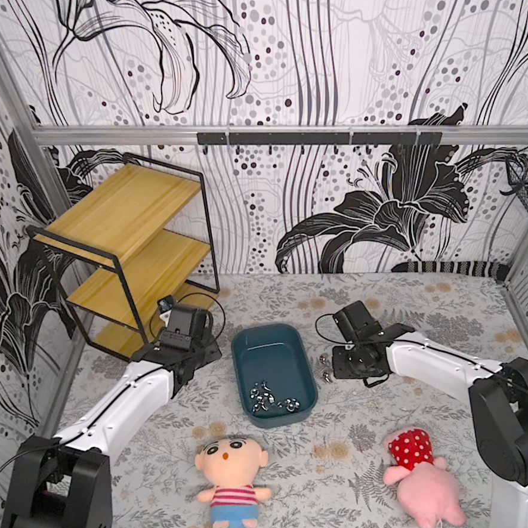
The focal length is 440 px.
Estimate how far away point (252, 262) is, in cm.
124.6
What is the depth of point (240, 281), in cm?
122.6
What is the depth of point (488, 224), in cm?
115.4
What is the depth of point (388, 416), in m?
0.963
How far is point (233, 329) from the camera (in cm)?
112.3
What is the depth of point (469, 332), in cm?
111.1
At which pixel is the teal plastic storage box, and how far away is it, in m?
(276, 358), 1.047 m
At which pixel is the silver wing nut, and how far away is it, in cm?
(322, 358), 104.5 cm
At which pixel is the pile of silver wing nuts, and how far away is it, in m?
(262, 399), 0.979 m
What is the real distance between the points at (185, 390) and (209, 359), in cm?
22.5
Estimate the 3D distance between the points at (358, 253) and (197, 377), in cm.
56.0
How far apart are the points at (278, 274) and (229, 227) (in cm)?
20.5
